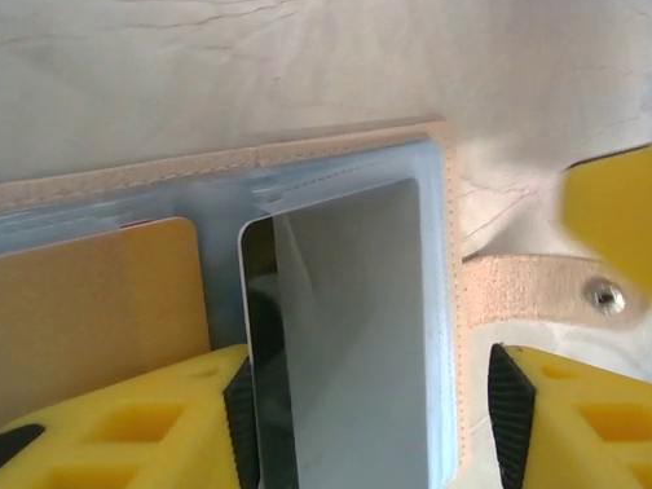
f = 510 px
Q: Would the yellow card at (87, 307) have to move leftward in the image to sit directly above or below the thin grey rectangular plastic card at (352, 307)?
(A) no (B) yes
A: (A)
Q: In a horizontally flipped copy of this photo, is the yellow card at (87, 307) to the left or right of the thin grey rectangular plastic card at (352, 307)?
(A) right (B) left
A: (A)
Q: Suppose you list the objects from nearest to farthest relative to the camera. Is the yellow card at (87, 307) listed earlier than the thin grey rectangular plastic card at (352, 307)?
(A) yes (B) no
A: (A)
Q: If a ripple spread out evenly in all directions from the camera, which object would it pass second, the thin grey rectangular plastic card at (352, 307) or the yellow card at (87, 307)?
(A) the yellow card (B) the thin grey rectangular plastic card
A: (B)
